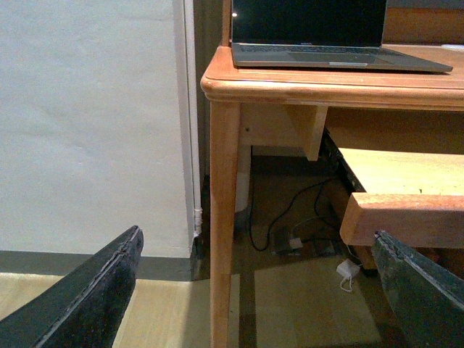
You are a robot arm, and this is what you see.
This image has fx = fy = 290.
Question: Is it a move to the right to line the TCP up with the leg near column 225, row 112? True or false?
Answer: false

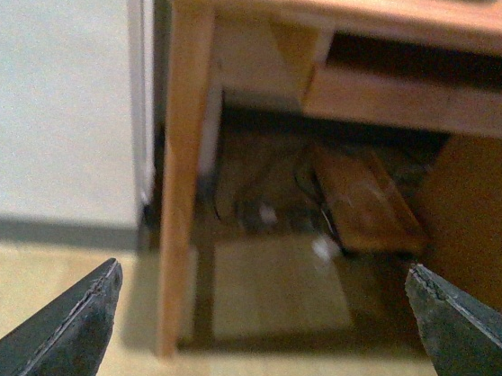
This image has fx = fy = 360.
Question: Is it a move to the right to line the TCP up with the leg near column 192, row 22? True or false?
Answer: false

